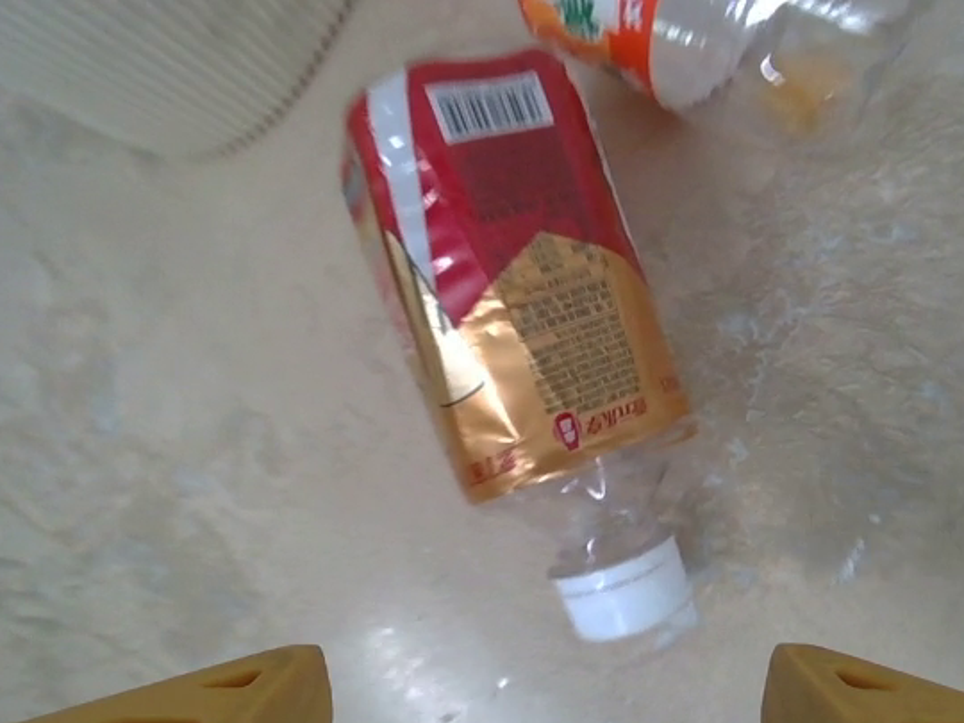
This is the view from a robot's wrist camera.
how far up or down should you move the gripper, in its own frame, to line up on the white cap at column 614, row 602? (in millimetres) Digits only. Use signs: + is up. -33
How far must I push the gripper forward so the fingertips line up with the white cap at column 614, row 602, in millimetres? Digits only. 53
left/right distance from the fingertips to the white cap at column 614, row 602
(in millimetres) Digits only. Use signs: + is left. -15
